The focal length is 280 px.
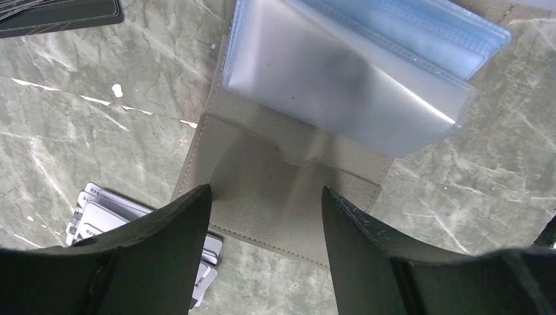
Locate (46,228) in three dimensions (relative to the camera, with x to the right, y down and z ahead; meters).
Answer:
(-0.167, 0.050, 0.203)

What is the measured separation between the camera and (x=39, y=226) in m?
0.203

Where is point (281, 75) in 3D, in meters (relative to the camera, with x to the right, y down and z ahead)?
(0.002, -0.036, 0.121)

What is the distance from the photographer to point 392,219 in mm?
171

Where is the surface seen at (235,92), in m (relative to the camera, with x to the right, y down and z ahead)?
(-0.020, -0.032, 0.136)

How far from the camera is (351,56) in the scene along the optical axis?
0.347 ft

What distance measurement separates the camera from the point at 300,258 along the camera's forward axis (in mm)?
165

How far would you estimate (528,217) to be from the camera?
161mm

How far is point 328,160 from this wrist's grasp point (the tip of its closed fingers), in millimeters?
38

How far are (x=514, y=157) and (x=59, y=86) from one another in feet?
0.823

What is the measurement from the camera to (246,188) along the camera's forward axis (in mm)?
158

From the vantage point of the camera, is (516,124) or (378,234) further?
(516,124)

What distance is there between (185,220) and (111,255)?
0.152 feet

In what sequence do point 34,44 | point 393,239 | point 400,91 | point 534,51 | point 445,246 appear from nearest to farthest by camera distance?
point 393,239
point 400,91
point 534,51
point 34,44
point 445,246

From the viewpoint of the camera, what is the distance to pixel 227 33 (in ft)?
0.448

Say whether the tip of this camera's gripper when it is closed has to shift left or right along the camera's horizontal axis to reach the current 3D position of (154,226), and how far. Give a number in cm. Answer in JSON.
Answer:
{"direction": "left", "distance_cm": 3.3}

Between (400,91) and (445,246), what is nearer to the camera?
(400,91)

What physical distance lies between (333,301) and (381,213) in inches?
3.22

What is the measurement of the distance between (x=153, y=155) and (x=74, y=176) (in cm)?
6.0

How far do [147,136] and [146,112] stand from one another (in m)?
0.015

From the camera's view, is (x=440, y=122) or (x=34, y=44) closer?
(x=440, y=122)

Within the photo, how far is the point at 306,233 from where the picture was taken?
6.36 inches

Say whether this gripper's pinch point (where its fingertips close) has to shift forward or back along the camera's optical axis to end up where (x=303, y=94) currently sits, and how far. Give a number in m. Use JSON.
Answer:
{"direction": "back", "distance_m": 0.026}

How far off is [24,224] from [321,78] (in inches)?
9.23

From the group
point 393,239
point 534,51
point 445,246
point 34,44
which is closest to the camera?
point 393,239

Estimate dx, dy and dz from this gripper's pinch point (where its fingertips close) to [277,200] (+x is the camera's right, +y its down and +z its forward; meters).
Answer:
(0.006, 0.006, 0.009)

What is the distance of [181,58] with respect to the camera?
5.67 inches
